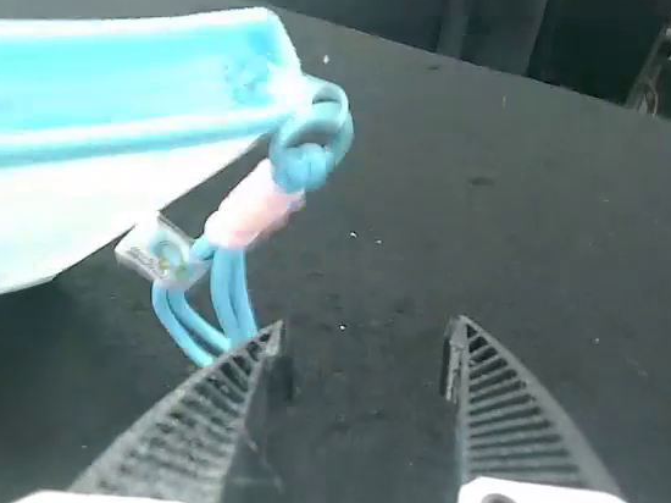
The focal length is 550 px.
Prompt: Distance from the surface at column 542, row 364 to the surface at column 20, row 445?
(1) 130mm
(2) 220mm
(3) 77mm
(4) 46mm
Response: (2)

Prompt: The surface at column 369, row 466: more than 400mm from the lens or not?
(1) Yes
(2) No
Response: (2)

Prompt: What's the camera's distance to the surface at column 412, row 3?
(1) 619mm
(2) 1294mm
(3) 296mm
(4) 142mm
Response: (1)

